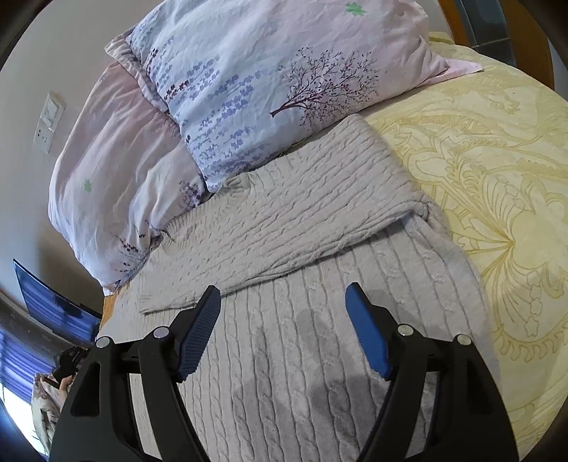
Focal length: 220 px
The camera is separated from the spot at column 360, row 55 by 18 cm.
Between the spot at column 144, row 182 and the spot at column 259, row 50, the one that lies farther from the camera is the spot at column 144, row 182.
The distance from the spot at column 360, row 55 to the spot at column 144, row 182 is 38 cm.
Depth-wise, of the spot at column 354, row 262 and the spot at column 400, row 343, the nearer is the spot at column 400, row 343.
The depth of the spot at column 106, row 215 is 32 cm.
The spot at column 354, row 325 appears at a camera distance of 9 cm.
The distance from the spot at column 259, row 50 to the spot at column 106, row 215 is 39 cm.
